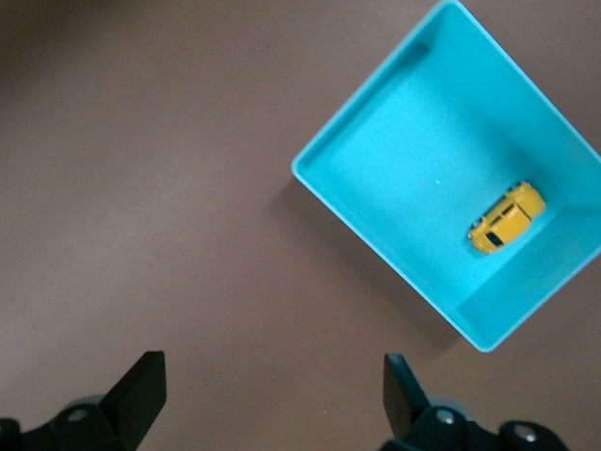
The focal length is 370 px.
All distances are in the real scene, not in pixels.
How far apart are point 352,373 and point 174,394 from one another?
0.27 m

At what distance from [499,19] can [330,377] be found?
21.16 inches

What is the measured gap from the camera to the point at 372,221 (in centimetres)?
51.1

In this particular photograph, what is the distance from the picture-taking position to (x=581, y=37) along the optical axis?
18.49 inches

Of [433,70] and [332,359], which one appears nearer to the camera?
[433,70]

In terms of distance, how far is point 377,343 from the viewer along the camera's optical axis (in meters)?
0.54

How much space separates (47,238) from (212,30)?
36.5cm

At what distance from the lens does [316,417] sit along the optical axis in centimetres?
56.3

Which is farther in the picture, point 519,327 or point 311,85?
point 519,327

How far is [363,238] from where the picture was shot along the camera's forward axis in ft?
1.39

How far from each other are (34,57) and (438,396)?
734 mm

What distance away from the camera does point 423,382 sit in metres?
0.55

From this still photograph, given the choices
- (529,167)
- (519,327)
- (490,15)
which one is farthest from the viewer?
(519,327)

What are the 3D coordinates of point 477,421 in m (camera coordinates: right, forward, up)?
(0.271, 0.561, -0.301)

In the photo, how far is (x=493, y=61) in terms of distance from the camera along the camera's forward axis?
0.40 meters

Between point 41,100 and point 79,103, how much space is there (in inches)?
1.96

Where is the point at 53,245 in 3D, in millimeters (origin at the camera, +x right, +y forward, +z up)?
(-349, 523, -29)

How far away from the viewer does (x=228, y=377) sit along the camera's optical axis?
553 millimetres

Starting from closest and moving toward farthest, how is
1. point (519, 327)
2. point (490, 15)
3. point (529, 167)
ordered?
point (490, 15)
point (529, 167)
point (519, 327)

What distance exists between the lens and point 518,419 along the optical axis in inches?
22.06

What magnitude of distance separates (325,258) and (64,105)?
0.41 m

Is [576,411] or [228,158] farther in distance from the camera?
[576,411]

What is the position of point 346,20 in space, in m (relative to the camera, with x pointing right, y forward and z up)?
(0.059, 0.471, 0.261)
